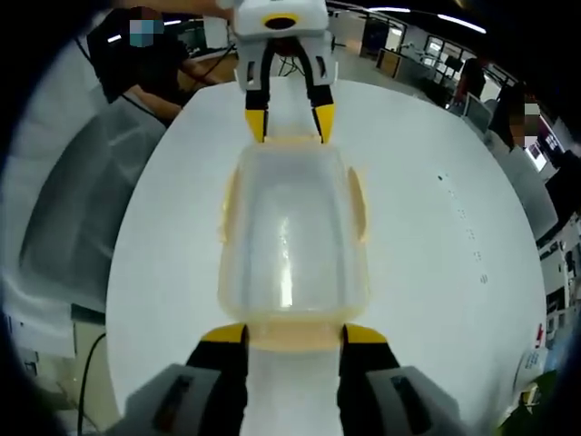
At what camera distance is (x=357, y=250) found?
213 mm

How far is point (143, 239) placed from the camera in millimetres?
214

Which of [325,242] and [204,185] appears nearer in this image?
[325,242]

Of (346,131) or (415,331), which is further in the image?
(346,131)

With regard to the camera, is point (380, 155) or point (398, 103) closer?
point (380, 155)

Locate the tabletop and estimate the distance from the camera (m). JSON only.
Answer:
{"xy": [436, 272], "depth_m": 0.199}

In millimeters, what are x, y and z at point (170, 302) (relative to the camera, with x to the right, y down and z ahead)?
(-143, 82, 180)

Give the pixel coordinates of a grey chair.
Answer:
(86, 200)

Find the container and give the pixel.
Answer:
(292, 241)

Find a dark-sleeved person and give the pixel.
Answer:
(150, 68)

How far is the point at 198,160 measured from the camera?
11.08 inches

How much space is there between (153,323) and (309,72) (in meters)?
0.33

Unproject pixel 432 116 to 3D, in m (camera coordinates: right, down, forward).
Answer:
(0.490, -0.403, 0.436)

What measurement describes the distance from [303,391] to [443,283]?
219mm

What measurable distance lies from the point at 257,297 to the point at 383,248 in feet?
0.52

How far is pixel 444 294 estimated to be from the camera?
0.607ft

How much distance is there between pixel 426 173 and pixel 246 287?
1.172 feet

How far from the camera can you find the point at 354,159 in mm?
284

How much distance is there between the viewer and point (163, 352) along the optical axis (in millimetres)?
151

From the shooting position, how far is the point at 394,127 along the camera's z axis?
13.74 inches

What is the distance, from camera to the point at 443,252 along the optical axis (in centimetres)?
21.2
